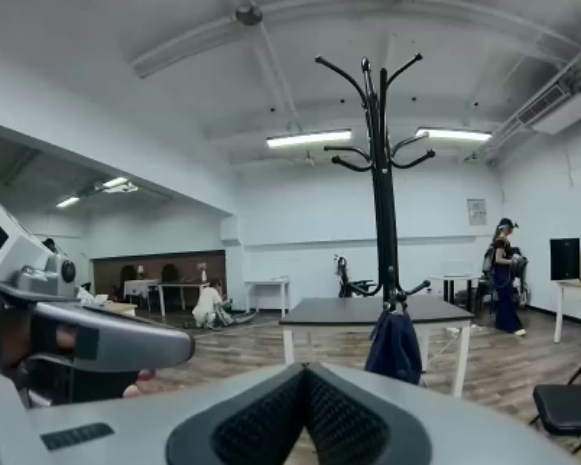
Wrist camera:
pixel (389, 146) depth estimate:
0.5m
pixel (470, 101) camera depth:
2.6m
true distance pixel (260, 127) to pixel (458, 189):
4.0m
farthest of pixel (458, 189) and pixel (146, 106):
pixel (458, 189)
